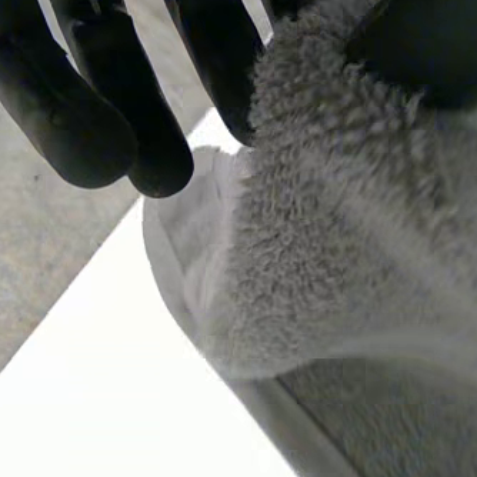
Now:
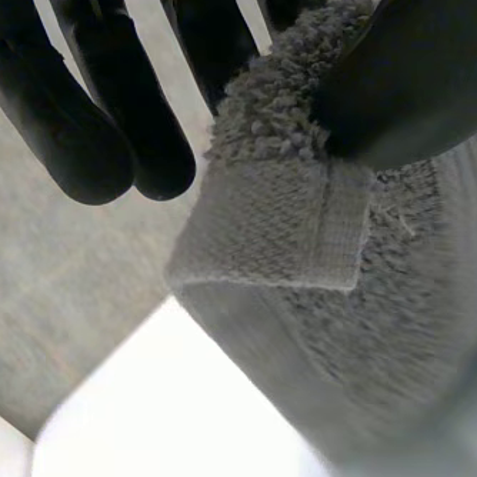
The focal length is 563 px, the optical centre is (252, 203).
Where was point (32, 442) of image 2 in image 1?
out of view
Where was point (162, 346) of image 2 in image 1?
[26, 385]
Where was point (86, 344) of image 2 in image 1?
out of view
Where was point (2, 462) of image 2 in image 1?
out of view
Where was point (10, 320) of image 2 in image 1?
out of view
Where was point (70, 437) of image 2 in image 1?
out of view
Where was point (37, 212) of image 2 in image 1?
out of view
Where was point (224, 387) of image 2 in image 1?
[78, 439]
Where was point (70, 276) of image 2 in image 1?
out of view
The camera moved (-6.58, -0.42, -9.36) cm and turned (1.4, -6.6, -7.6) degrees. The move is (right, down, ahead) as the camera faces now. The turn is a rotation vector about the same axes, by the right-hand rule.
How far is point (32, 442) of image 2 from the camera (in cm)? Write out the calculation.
Match in image 1: out of view, so can't triangulate
Estimated depth ≈ 66.6 cm
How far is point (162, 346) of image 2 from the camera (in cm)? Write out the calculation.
Match in image 1: (26, 385)
Lens distortion: small
Corrected for the turn = (26, 385) rotated by (-1.4, 6.6, 7.6) degrees = (75, 366)
Parallax in x = 75 − 162 = -87 px
Pixels from centre = 75 − 252 = -177 px
Depth = (focal length × move right − pixels from centre × move ahead) / parallax = (563 × (-6.58) − (-177) × (-9.36)) / (-87) = (-3704.54 − 1656.72) / (-87) = -5361.26 / (-87) = 61.6 cm
